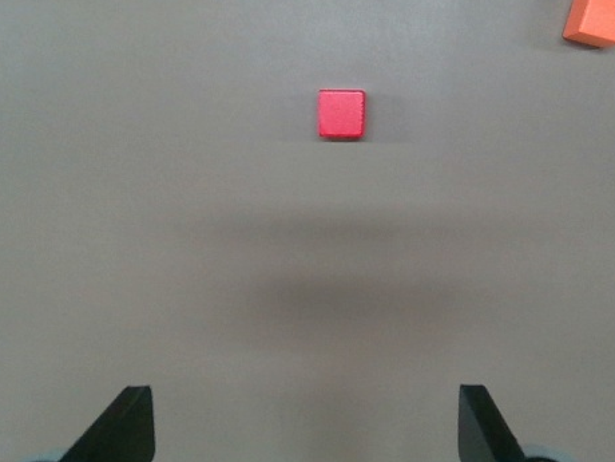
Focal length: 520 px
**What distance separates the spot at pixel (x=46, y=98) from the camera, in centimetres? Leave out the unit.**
62.6

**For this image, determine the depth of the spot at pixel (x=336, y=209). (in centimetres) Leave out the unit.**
61.8

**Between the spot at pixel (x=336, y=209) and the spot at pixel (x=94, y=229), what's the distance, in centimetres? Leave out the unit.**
30.3

